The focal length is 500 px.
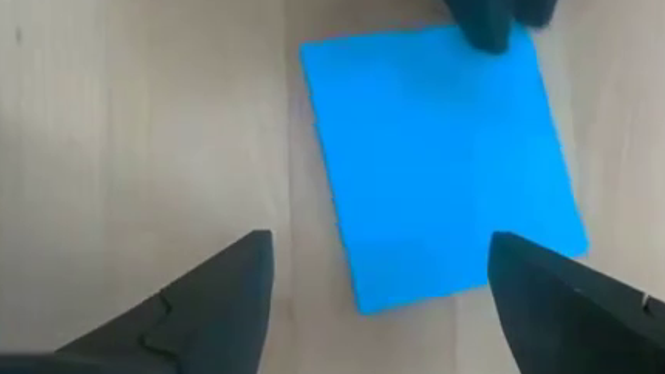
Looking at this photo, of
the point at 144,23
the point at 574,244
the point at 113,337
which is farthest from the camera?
the point at 574,244

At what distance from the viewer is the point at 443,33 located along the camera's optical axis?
0.493ft

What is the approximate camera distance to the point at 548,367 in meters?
0.086

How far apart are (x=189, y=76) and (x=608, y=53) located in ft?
0.457

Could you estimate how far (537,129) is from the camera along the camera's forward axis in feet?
0.508

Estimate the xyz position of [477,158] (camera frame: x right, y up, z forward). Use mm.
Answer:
(43, 9, 149)

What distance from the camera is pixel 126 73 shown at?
0.130 metres

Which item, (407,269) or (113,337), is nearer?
(113,337)

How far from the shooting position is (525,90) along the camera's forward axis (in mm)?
155

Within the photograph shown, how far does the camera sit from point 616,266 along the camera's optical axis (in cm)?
16.4

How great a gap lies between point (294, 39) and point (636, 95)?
12.0cm

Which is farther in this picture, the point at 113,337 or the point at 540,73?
the point at 540,73

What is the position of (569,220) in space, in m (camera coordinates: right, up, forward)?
(0.073, -0.010, 0.155)

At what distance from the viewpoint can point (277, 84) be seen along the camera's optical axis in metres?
0.141

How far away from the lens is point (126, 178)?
0.420ft

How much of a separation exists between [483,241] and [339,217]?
0.043 meters

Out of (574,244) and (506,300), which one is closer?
(506,300)

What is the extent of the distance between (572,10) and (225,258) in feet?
0.483

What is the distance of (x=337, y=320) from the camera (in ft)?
0.455

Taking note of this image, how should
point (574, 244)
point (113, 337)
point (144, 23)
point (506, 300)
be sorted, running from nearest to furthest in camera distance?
point (113, 337) → point (506, 300) → point (144, 23) → point (574, 244)

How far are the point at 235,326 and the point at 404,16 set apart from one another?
4.20 inches

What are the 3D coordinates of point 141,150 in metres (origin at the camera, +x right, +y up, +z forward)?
(-0.050, 0.009, 0.130)
